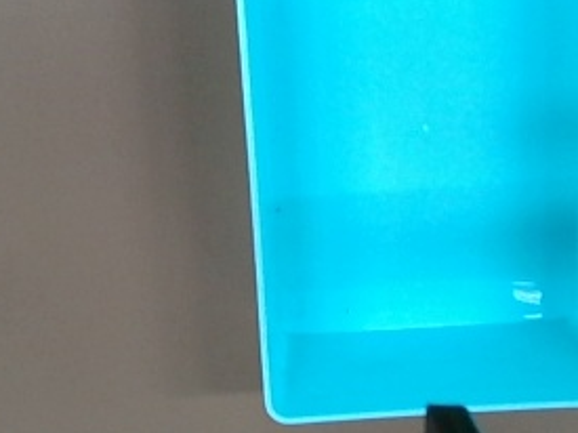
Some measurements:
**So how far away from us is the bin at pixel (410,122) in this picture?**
approx. 53.7 cm

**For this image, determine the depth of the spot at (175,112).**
approx. 52.4 cm

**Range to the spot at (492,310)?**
approx. 57.9 cm

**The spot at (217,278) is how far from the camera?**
approx. 56.1 cm

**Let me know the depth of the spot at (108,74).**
approx. 51.4 cm

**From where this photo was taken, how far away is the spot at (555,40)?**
approx. 52.0 cm

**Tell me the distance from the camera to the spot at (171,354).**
approx. 57.7 cm

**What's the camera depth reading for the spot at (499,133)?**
approx. 54.1 cm

